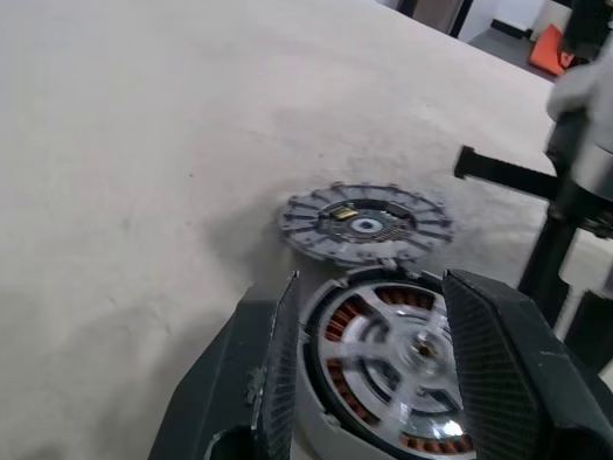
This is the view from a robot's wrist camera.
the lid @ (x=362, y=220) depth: 0.252 metres
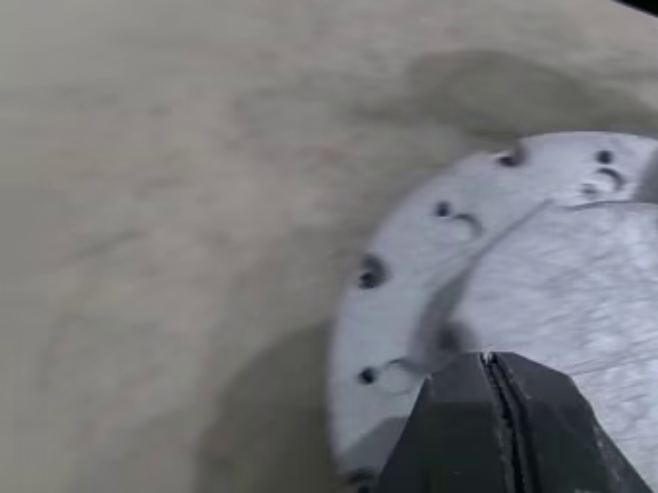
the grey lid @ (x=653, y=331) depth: 0.111 metres
